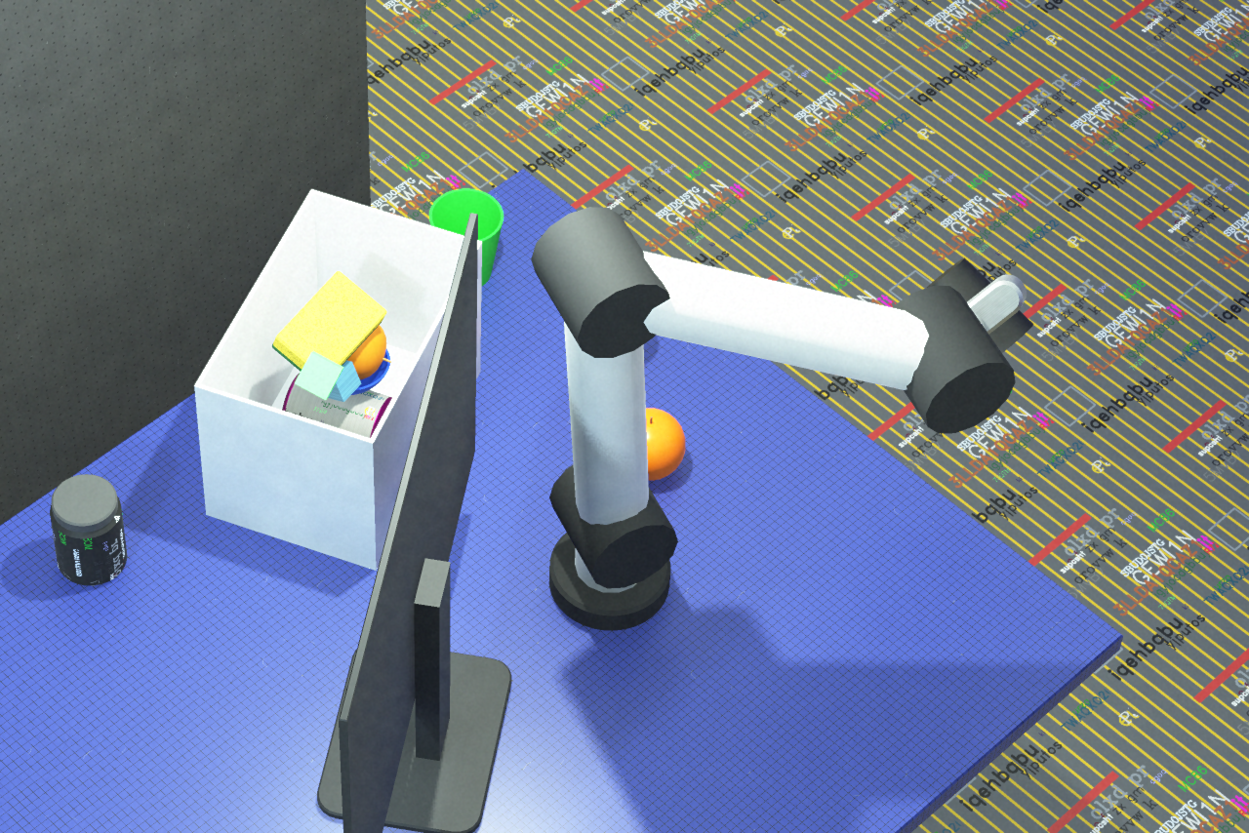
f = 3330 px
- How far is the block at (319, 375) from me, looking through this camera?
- around 3.49 metres
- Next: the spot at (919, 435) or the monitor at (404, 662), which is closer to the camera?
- the monitor at (404, 662)
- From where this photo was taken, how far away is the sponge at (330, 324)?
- around 3.55 metres
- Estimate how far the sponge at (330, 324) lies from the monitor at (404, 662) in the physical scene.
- around 0.49 metres
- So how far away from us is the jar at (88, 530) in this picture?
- around 3.47 metres
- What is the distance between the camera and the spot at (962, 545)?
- around 3.64 metres
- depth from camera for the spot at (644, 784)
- around 3.42 metres
